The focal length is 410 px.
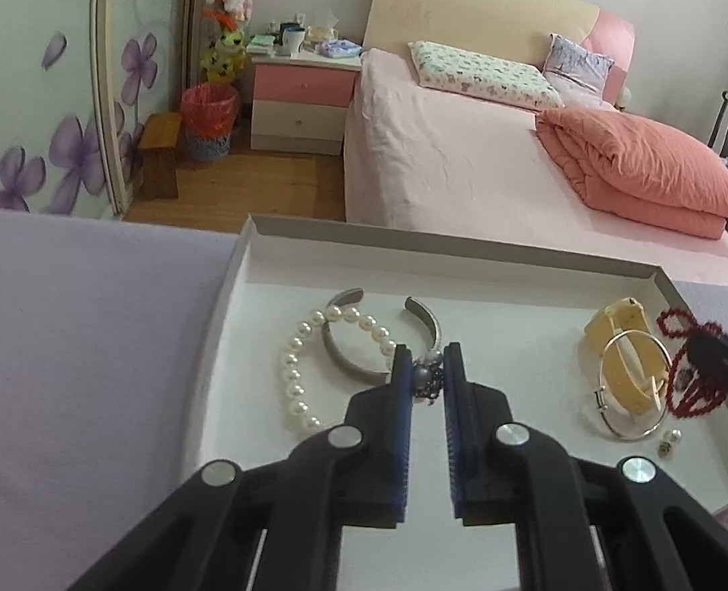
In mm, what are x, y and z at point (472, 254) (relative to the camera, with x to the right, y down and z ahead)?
(73, -28, 269)

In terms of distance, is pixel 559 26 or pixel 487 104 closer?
pixel 487 104

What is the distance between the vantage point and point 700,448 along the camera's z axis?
0.196 metres

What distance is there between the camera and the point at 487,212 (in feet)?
3.044

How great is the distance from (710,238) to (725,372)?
1.444 m

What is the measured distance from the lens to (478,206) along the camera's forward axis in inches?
36.86

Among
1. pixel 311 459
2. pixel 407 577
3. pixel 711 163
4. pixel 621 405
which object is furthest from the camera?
pixel 711 163

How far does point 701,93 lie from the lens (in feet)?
6.179

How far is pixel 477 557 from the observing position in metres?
0.154

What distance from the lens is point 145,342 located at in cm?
20.8

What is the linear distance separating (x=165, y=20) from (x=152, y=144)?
0.594m

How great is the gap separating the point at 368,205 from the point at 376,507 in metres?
1.075

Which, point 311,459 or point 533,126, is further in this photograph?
point 533,126

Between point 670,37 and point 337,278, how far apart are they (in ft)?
9.196

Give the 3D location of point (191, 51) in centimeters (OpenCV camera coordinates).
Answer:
(-90.3, -115.4, 163.7)

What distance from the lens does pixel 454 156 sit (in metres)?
1.097

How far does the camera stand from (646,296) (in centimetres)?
28.8

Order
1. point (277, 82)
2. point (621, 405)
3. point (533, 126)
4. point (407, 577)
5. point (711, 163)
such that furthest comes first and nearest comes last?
1. point (277, 82)
2. point (533, 126)
3. point (711, 163)
4. point (621, 405)
5. point (407, 577)

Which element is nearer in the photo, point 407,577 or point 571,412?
point 407,577

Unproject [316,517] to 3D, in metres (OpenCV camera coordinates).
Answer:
(-0.008, 0.034, 0.056)

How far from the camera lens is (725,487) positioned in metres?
0.172

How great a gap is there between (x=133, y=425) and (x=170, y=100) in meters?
1.961

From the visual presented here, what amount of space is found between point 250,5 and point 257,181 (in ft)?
2.785
